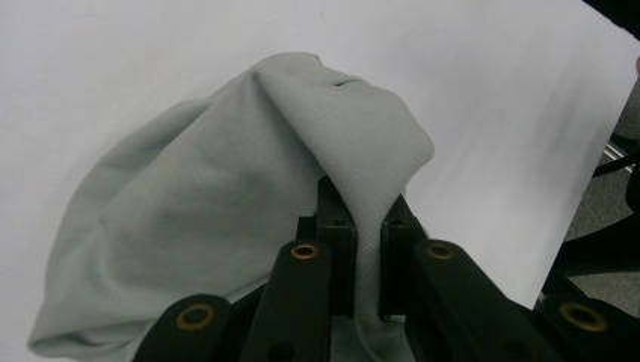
From where the picture was taken, point x=396, y=144 is about 3.8 in away.
The distance between the lens and point x=412, y=32 is 11.4 in.
Looking at point x=402, y=42 and the cloth @ x=227, y=196, the one further back is point x=402, y=42.
The depth at point x=317, y=266 is 2.7 in.
The camera sees point x=467, y=88 at a depth of 11.2 in.
Going straight from point x=317, y=266 to the cloth @ x=227, y=196 covers 3.6 in.
From the camera's viewpoint, the closer of point x=459, y=79 and point x=136, y=91 is point x=136, y=91.
